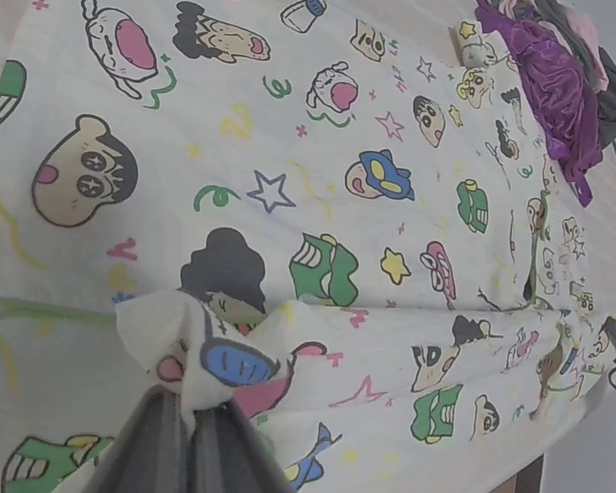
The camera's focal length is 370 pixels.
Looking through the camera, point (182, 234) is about 5.8in away.
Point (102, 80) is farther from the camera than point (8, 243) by 1.5in.
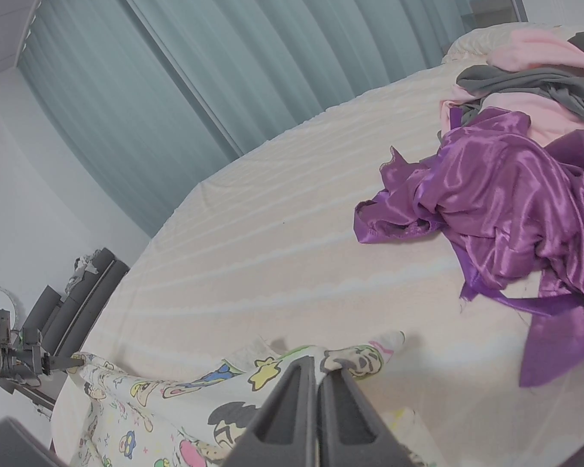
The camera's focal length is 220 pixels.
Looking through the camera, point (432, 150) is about 11.2in away.
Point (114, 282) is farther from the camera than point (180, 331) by 56.4in.
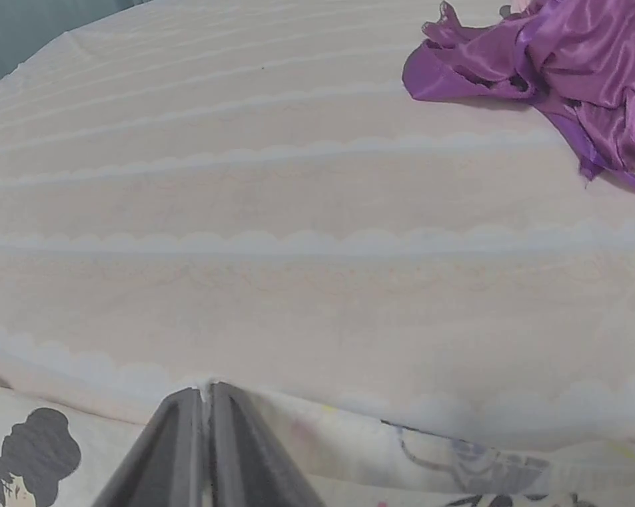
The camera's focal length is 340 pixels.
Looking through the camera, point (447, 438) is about 4.4in away.
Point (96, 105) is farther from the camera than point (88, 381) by 8.0in.
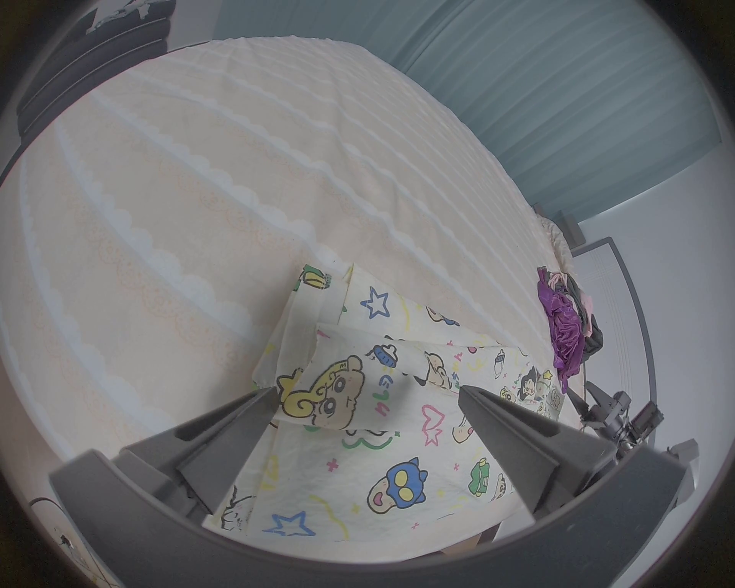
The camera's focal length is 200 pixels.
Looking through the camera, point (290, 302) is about 5.0in away.
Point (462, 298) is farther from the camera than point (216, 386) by 5.8in.
